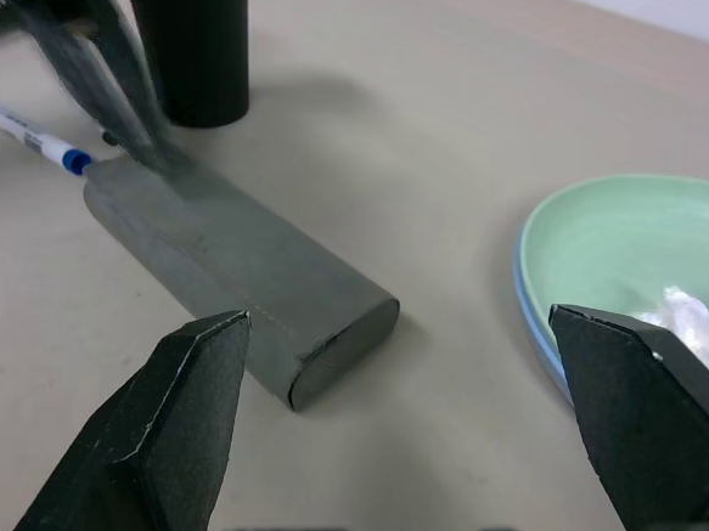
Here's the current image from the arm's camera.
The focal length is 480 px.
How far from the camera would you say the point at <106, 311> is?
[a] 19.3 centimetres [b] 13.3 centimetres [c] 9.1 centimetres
a
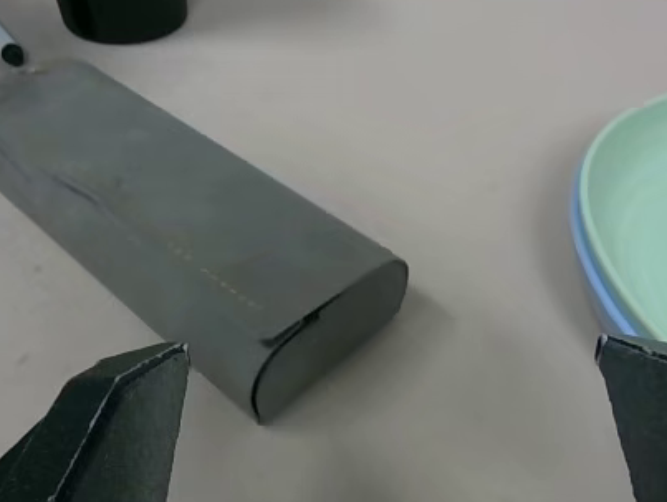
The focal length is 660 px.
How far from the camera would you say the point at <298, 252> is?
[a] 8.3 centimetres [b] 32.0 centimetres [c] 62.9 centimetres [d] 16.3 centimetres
d
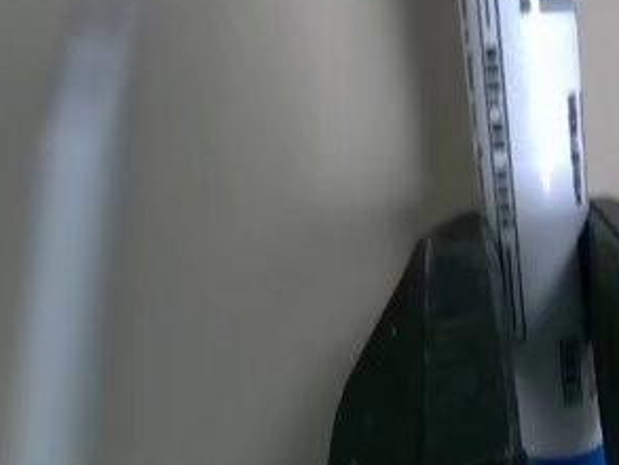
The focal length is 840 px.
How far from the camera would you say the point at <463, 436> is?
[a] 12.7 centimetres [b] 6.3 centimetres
b
